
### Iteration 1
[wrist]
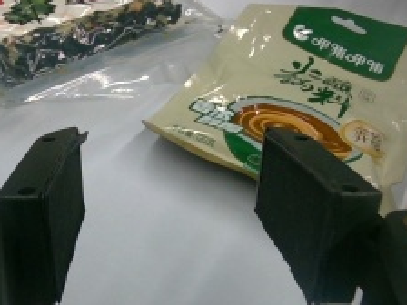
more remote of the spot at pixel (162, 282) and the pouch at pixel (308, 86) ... the pouch at pixel (308, 86)
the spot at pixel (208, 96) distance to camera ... 22.6 centimeters
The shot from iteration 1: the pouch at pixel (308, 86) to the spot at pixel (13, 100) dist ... 16.4 centimeters
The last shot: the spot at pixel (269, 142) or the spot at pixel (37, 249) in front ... the spot at pixel (37, 249)

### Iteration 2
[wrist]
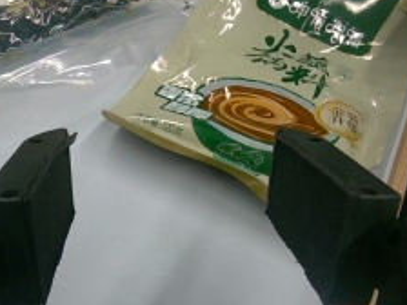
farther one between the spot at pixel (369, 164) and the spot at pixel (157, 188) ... the spot at pixel (369, 164)

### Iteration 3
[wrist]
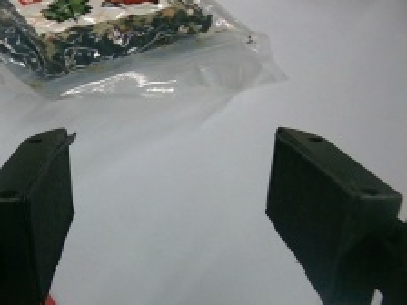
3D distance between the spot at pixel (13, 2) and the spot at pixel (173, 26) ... 10.4 centimeters
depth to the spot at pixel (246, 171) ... 21.6 centimeters
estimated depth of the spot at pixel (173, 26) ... 26.7 centimeters

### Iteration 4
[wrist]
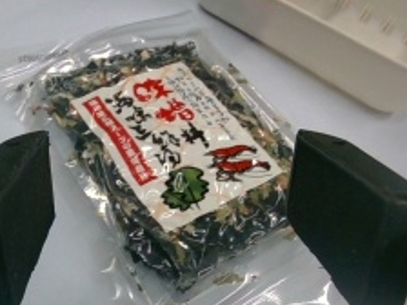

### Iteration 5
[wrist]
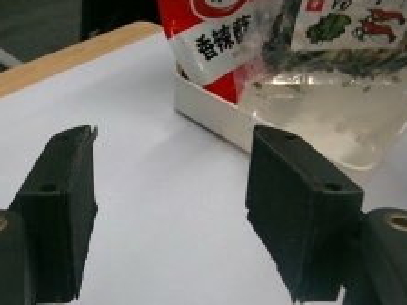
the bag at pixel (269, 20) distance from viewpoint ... 37.6 centimeters
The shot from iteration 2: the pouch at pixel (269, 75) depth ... 21.6 centimeters
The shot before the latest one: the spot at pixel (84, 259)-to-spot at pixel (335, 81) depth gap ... 14.0 centimeters
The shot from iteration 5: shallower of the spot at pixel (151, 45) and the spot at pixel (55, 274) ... the spot at pixel (55, 274)
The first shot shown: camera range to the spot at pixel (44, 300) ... 7.8 centimeters
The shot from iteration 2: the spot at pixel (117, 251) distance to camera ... 15.7 centimeters
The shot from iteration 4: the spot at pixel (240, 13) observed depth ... 36.9 centimeters
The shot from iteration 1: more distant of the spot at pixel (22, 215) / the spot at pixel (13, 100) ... the spot at pixel (13, 100)
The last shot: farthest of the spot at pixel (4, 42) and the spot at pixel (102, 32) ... the spot at pixel (4, 42)
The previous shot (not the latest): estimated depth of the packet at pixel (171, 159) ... 25.3 centimeters
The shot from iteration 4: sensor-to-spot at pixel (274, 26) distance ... 35.5 centimeters
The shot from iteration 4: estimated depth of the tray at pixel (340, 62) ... 34.1 centimeters
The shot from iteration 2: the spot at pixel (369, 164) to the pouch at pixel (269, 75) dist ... 6.7 centimeters
